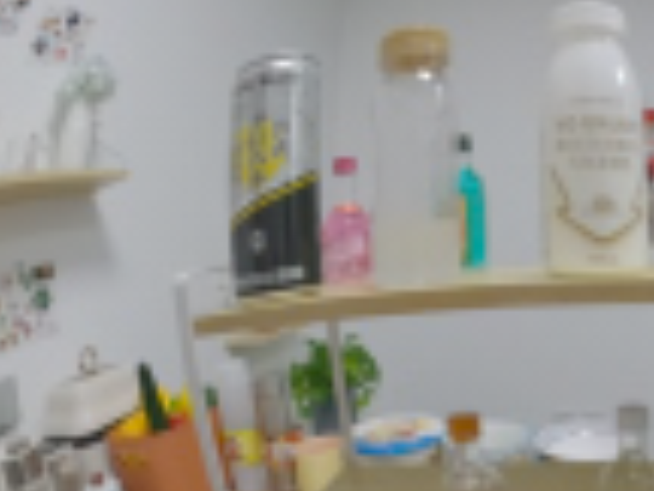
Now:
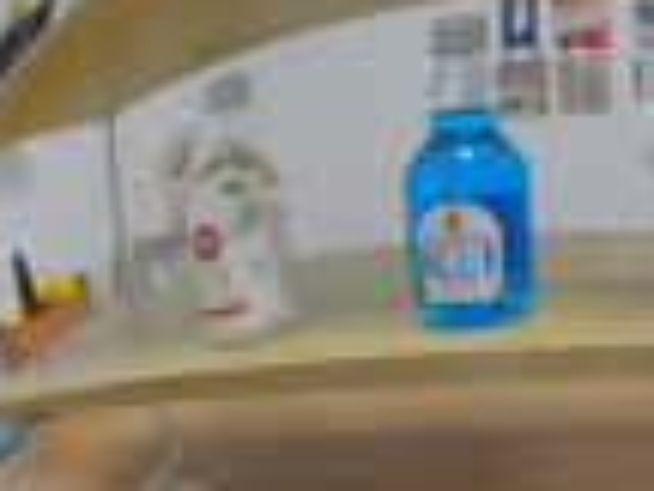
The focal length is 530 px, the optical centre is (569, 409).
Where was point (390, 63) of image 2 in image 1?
hidden
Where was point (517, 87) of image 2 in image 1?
hidden
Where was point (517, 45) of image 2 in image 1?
hidden
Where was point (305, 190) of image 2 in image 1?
hidden
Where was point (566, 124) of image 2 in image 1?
hidden
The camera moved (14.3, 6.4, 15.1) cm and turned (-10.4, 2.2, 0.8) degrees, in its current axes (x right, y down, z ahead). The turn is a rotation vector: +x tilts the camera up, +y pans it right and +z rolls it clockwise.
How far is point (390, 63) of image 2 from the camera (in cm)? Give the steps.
In image 1: hidden, so can't triangulate
Depth by eye ≈ 154.5 cm
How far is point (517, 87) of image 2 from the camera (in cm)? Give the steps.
In image 1: hidden, so can't triangulate
Depth by eye ≈ 162.3 cm
